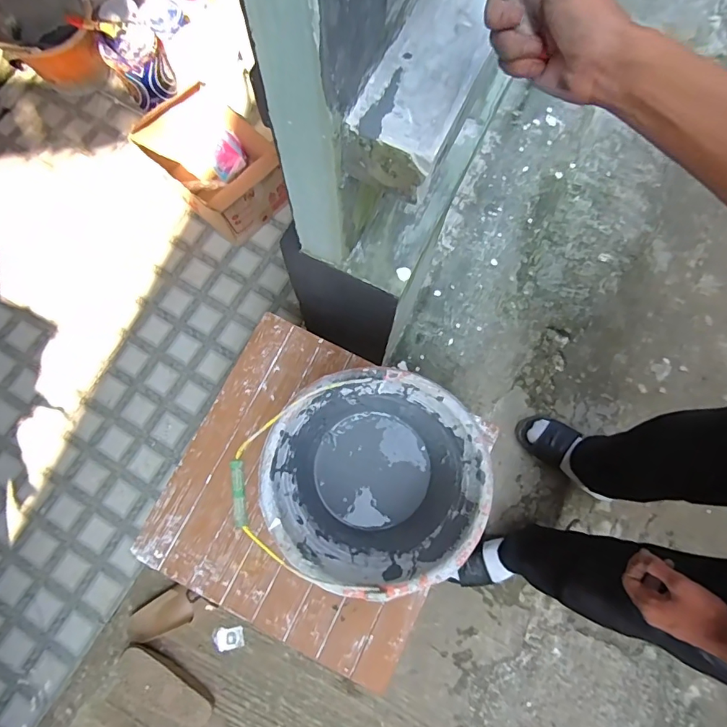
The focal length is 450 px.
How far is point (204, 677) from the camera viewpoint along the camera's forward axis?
108.4cm

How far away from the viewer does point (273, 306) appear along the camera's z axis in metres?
1.289

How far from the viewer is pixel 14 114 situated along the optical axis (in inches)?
55.28

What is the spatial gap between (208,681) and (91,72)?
170.8 cm

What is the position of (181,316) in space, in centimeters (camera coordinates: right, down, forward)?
(-51.5, -13.4, 127.2)

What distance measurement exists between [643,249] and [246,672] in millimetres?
1578

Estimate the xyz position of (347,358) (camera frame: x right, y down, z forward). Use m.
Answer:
(-0.027, -0.009, 0.777)

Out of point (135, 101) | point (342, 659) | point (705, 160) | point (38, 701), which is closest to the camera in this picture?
point (705, 160)

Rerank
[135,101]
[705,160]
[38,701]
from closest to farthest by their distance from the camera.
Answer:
[705,160] → [38,701] → [135,101]

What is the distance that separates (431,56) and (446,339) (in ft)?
2.727

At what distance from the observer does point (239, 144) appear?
1.331 meters

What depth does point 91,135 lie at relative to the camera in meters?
1.394

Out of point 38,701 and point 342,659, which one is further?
point 38,701

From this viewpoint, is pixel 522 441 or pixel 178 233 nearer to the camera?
pixel 522 441

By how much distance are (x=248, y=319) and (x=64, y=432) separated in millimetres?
571

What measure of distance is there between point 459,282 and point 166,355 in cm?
84.2

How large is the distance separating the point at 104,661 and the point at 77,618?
0.121m

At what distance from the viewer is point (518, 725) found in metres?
1.062

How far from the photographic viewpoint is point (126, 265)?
1314mm

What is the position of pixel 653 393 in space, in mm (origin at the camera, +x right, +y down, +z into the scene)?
(807, 84, 1253)

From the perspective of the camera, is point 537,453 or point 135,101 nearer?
point 537,453

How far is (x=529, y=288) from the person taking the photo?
4.266 feet

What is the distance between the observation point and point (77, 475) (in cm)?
118.6
